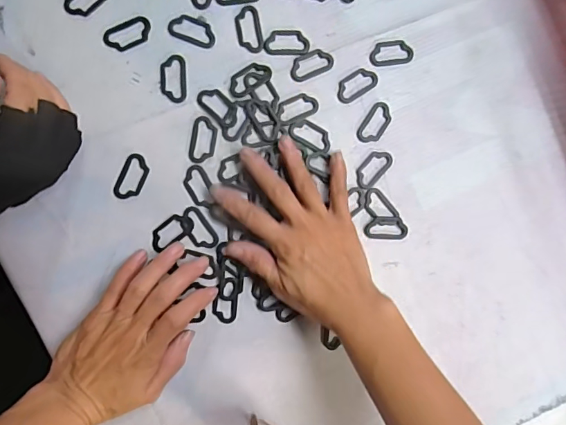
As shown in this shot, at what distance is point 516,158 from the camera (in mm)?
433

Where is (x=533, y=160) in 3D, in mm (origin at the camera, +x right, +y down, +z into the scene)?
(234, -49, 433)

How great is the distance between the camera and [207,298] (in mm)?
367

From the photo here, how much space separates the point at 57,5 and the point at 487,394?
0.51m

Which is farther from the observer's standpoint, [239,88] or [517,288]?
[517,288]

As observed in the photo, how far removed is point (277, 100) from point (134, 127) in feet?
0.40

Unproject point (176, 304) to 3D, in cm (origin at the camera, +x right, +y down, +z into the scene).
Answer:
(-8.1, 7.0, 35.5)

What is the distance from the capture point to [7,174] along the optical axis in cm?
33.3

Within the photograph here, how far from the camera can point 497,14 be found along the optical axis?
1.395 ft

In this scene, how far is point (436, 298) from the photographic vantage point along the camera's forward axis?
42.3 cm

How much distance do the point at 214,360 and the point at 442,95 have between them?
1.019ft

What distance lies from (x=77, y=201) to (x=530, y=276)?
1.356ft

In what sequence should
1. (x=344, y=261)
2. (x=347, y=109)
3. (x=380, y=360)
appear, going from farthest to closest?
(x=347, y=109)
(x=344, y=261)
(x=380, y=360)

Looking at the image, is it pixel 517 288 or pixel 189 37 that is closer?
pixel 189 37

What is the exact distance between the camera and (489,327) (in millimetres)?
434

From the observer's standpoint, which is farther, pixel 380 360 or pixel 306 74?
pixel 306 74

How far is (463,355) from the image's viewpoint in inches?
16.81

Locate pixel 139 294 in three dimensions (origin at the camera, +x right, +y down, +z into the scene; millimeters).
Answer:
(-109, 62, 353)

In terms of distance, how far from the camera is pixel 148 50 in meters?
0.38

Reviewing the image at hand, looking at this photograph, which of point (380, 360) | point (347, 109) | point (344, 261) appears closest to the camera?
point (380, 360)

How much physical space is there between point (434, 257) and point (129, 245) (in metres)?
0.27

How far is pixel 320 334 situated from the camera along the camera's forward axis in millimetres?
411

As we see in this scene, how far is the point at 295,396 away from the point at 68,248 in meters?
0.23
